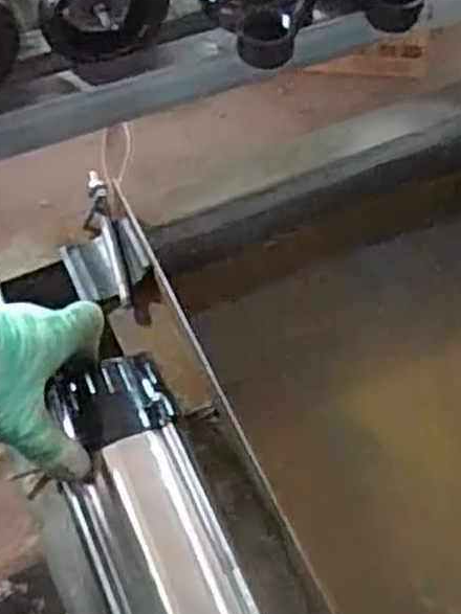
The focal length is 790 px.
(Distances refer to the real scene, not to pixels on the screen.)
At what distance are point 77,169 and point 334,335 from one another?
989 mm

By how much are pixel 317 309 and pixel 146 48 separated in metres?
0.321

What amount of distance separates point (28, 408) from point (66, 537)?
14.7 centimetres

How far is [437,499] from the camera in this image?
79.0cm

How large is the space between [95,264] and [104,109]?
214 millimetres

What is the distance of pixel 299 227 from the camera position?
2.653 feet

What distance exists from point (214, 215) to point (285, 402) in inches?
8.84

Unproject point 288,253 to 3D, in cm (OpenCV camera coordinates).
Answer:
(6.0, -5.6, 81.9)

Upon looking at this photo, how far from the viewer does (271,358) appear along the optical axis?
2.739 feet

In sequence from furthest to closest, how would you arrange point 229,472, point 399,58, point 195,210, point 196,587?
point 399,58
point 195,210
point 229,472
point 196,587

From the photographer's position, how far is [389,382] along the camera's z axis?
2.719 feet

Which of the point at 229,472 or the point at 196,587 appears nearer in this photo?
the point at 196,587

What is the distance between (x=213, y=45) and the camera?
803mm

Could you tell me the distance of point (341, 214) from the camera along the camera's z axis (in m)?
0.802

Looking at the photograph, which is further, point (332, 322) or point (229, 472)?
point (332, 322)

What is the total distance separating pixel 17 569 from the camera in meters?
1.315

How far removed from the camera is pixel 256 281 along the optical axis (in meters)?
0.827

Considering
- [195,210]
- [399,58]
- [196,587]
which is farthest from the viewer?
[399,58]

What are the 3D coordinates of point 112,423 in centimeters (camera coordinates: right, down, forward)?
(-7.6, 7.5, 52.0)

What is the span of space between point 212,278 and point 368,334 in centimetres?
17.4

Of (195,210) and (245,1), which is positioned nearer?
(195,210)

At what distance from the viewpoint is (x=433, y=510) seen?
786 mm

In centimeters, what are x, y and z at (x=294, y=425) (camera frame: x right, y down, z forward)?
(6.7, 12.1, 82.5)
